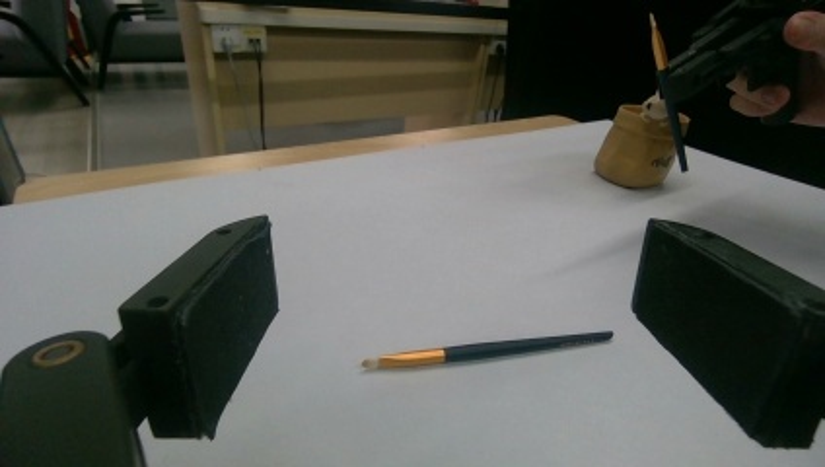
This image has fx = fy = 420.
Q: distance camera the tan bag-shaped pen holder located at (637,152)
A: Around 45.2 centimetres.
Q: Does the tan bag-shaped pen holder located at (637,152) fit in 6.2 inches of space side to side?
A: Yes.
